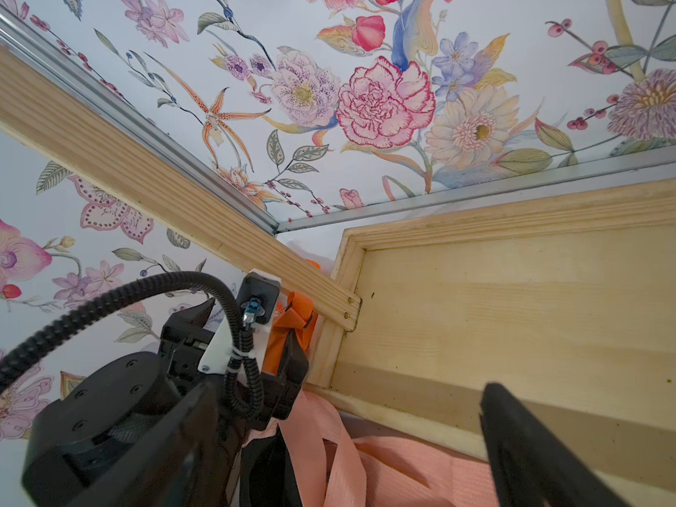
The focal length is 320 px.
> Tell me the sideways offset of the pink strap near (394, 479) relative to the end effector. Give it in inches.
2 inches right
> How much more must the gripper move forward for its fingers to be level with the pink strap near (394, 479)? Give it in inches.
~5 inches
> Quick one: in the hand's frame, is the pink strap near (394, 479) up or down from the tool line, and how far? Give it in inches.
11 inches down
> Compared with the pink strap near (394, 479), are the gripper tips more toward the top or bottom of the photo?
top
